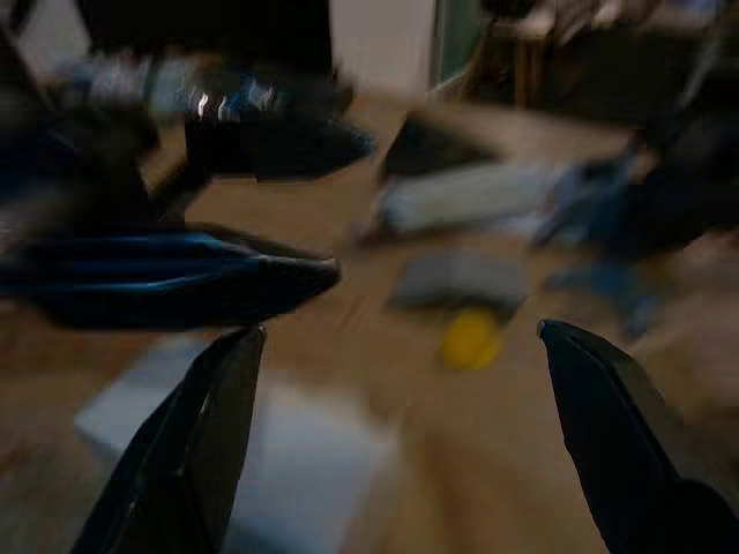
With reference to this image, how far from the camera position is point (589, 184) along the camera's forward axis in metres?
0.328

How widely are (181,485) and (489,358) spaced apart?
211mm

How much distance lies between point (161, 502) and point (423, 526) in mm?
155

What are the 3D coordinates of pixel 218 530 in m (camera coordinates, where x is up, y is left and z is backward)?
(-0.041, 0.025, -0.074)

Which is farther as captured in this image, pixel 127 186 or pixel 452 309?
pixel 452 309

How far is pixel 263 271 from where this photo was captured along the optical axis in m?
0.109

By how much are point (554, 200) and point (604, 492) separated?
11.94 inches

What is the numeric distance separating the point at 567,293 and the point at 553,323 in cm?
20.4

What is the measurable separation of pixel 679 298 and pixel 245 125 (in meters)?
0.273

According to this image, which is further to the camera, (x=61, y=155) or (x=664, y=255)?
(x=664, y=255)

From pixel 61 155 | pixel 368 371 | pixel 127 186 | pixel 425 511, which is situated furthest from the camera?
pixel 368 371

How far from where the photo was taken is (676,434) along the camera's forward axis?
0.067m

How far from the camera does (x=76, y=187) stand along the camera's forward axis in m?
0.117

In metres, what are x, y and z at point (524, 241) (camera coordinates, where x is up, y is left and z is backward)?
(0.022, -0.111, -0.338)

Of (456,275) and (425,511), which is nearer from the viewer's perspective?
(425,511)

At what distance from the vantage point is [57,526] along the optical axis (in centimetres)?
19.3

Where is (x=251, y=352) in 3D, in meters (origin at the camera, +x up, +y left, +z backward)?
(-0.017, 0.026, -0.098)

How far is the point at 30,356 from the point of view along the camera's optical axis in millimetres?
271

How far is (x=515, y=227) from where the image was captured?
1.118ft

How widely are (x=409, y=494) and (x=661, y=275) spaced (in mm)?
219

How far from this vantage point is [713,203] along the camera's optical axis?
244mm

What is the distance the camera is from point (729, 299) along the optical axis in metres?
0.284

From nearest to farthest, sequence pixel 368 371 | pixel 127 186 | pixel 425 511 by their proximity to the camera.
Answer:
pixel 127 186 → pixel 425 511 → pixel 368 371
